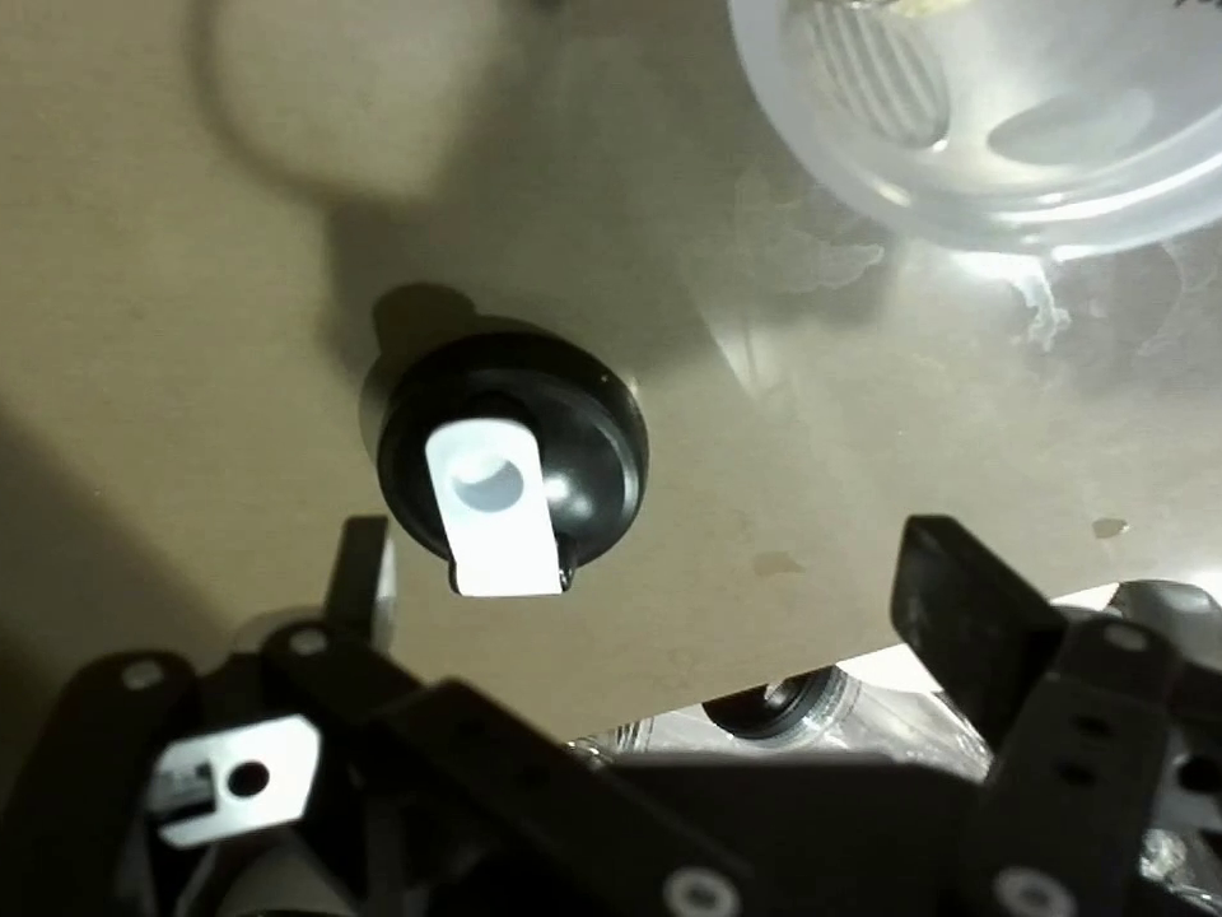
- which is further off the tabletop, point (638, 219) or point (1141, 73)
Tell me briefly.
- Point (1141, 73) is higher.
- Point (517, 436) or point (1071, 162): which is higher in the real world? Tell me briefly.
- Point (1071, 162) is higher.
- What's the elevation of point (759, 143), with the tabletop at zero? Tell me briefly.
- It's 0 mm up.
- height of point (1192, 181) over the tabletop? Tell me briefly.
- Its height is 125 mm.
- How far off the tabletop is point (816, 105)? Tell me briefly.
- It's 124 mm up.
